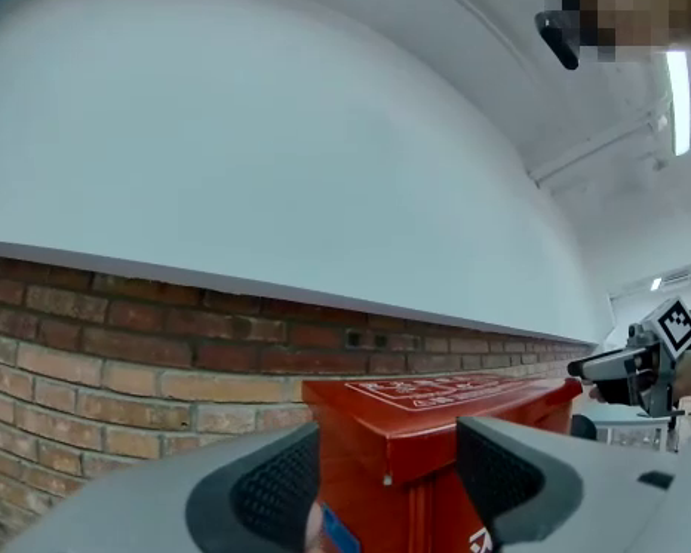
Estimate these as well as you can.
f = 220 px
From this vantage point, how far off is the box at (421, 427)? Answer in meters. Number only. 0.096
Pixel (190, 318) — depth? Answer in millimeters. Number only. 399
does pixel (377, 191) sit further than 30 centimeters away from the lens Yes
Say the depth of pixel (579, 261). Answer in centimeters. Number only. 181.8
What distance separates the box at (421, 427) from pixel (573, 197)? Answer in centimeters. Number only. 337.6
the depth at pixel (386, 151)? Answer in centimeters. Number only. 59.2
